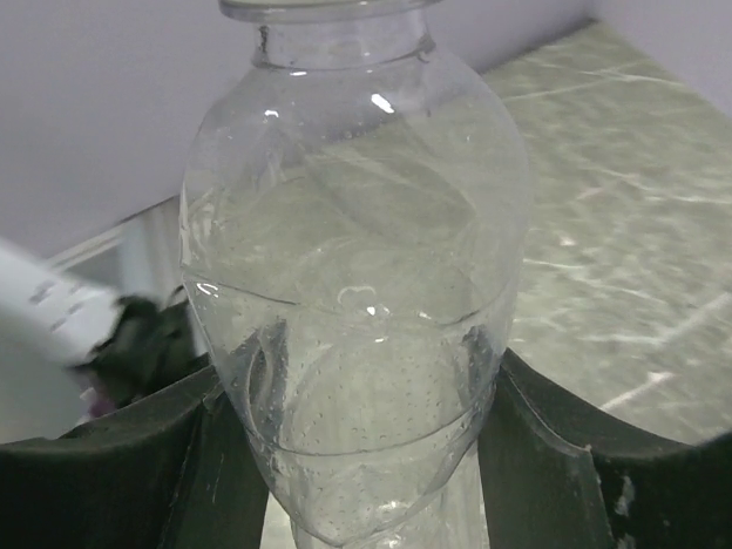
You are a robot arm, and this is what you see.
est. distance the surface at (630, 236) to the surface at (699, 337) = 13.4 centimeters
distance from camera to the surface at (217, 420) = 9.2 centimeters
measured distance the surface at (107, 424) to the surface at (682, 363) = 52.9 centimeters
more remote of the surface at (699, 337) and the surface at (107, 424) = the surface at (699, 337)
the surface at (682, 363) camera range = 47.5 centimeters
